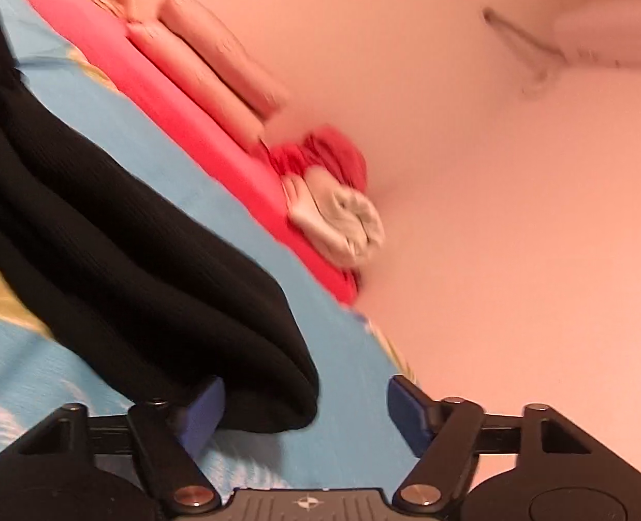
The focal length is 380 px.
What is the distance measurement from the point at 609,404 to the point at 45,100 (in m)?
0.750

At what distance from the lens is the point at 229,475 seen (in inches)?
5.51

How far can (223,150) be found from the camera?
36.37 inches

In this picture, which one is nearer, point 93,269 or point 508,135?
point 93,269

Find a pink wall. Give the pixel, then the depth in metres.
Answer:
(530, 211), 0.879 metres

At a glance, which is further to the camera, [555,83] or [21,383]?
[555,83]

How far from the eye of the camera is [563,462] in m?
0.056

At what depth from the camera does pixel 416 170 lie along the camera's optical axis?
1.611 m

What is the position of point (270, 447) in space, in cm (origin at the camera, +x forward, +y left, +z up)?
(19.6, 2.8, -10.3)

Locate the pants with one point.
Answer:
(116,221)

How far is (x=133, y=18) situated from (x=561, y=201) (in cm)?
148.6

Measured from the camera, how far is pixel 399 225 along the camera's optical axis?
51.90 inches

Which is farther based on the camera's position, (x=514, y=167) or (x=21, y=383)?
(x=514, y=167)

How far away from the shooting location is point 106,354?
0.127 m

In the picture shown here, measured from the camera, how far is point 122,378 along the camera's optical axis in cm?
12.7

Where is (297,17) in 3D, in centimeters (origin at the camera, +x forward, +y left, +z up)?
(139.3, 8.4, 102.2)

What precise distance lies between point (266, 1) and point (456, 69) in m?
0.872

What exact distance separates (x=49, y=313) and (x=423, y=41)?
1.750m

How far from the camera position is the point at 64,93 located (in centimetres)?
28.3
